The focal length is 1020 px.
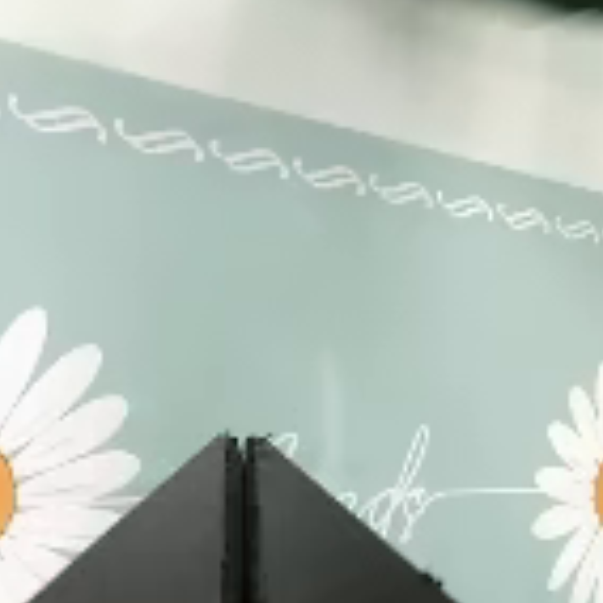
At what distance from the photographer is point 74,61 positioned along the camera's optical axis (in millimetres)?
305

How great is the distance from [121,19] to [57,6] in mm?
21

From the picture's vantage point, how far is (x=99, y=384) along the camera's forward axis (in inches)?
12.27

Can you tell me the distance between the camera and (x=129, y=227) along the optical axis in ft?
1.040

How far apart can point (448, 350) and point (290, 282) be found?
82 mm

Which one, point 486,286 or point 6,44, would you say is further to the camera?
point 486,286

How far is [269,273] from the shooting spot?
350 mm

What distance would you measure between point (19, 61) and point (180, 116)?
0.181ft

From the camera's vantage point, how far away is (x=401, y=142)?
0.386 m

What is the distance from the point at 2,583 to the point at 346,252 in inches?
6.45

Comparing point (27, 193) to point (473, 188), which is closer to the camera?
point (27, 193)

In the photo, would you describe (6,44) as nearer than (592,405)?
Yes

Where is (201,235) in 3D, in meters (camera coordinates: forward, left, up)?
(0.333, 0.033, 0.022)

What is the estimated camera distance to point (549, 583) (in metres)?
0.450

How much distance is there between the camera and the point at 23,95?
0.295 metres

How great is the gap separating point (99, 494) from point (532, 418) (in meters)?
0.203

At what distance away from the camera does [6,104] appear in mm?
292

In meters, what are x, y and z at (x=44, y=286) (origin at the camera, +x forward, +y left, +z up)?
(0.300, 0.076, 0.004)

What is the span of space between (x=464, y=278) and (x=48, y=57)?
188 mm

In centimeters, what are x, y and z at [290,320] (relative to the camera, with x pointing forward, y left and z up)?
(35.6, 0.4, -0.7)

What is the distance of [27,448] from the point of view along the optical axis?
29.8 cm
